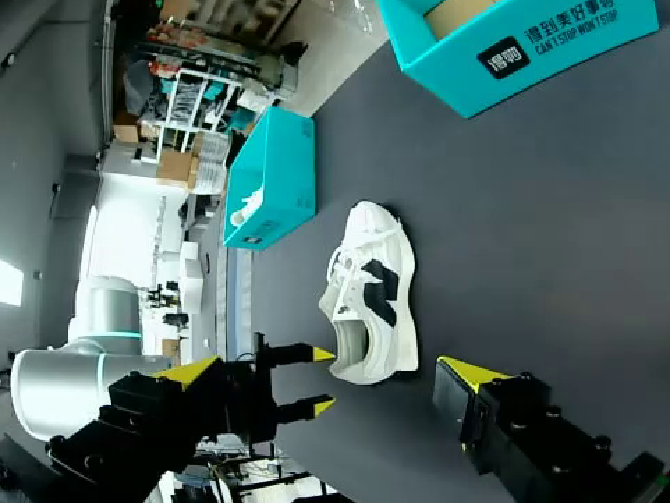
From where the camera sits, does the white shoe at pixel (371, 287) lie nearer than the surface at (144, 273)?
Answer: yes
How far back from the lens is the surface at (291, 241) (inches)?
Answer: roughly 31.2 inches
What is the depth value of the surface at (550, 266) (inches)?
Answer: roughly 10.3 inches
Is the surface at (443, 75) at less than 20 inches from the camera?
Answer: yes
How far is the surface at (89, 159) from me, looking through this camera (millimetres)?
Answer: roughly 3544 millimetres
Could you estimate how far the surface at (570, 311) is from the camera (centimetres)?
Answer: roughly 23.3 centimetres
